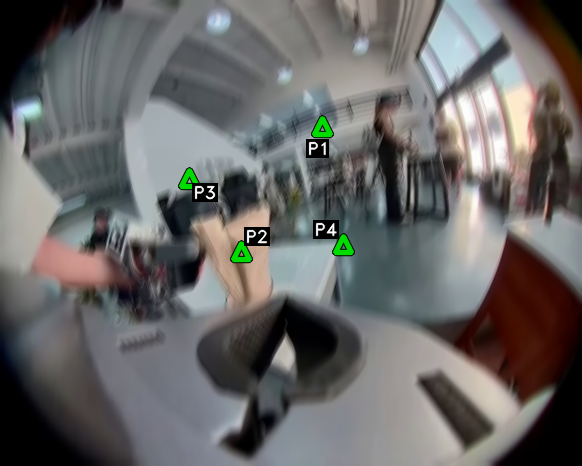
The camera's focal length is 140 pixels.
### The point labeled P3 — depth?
Around 2.4 meters.

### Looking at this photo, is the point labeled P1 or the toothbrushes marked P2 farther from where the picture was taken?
The point labeled P1.

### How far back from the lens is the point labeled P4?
Around 1.5 meters.

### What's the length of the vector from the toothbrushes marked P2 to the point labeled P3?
Around 3.2 meters.

